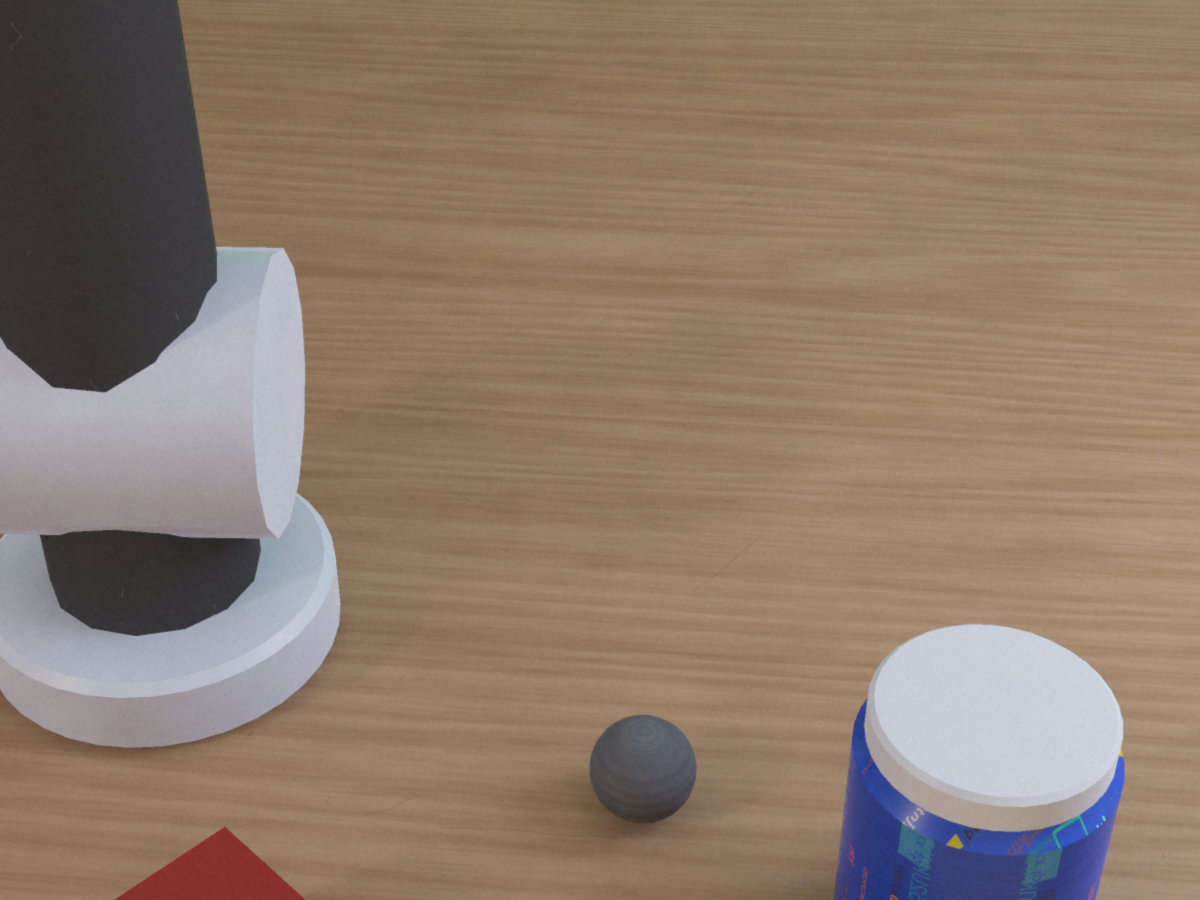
true distance the jar at pixel column 981, row 772 to point column 739, row 187 = 56.3 cm
closest between the jar at pixel column 981, row 772 and the ball at pixel column 642, row 768 = the jar
Euclidean the ball at pixel column 642, row 768–point column 79, row 407 = 23.7 cm
point column 884, row 789 depth value = 61.5 cm
point column 510, row 403 or point column 313, row 532 in front = point column 313, row 532
point column 739, row 187 z distance from camera = 110.3 cm
distance point column 313, row 532 to point column 510, row 403 = 16.0 cm
